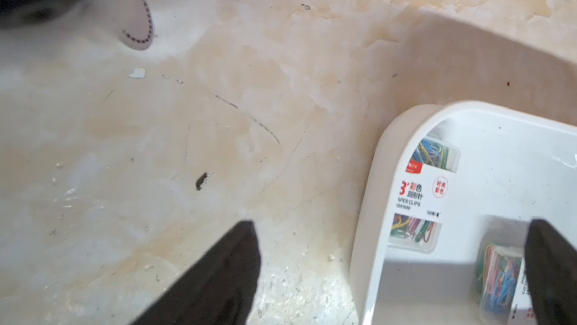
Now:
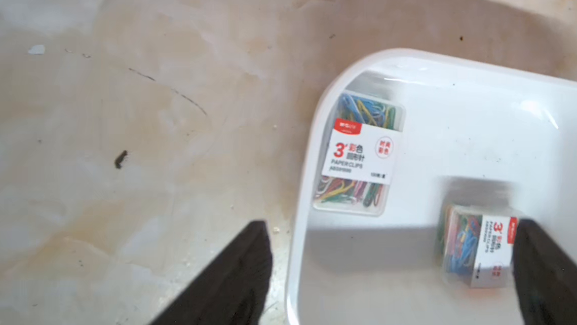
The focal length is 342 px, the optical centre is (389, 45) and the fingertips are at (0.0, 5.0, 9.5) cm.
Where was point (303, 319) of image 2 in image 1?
out of view
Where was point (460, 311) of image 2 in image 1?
out of view
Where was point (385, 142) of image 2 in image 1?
[441, 182]
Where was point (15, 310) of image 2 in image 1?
[96, 320]
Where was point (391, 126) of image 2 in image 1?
[445, 166]
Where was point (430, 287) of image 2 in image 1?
[467, 324]
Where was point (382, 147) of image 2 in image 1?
[438, 187]
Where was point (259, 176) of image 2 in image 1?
[320, 204]
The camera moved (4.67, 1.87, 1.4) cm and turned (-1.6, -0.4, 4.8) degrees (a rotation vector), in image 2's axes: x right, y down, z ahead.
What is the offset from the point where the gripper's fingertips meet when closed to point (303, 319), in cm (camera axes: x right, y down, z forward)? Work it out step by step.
Same point in image 1: out of view, so can't triangulate
Depth by eye: about 16.8 cm
Right of the camera: about -4.2 cm
Down from the camera: about 12.6 cm
Offset = (right, down, depth) - fingertips = (-4.2, 12.6, 16.8) - (0.0, 5.0, 9.5) = (-4.2, 7.6, 7.3) cm
Between the fingers? no
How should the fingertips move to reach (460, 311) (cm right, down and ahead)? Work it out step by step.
Same point in image 1: out of view, so can't triangulate
Depth by eye: about 22.6 cm
Right of the camera: about 4.7 cm
Down from the camera: about 16.5 cm
Offset = (right, down, depth) - fingertips = (4.7, 16.5, 22.6) - (0.0, 5.0, 9.5) = (4.7, 11.5, 13.1) cm
Between the fingers? no
